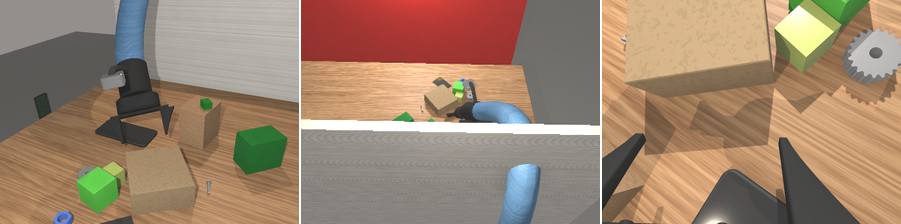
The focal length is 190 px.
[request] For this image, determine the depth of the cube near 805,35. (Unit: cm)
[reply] 13.5cm.
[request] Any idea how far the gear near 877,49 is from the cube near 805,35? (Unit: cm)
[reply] 5.8cm.
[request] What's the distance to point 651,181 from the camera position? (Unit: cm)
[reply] 17.4cm.
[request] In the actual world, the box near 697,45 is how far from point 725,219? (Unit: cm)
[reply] 13.3cm.
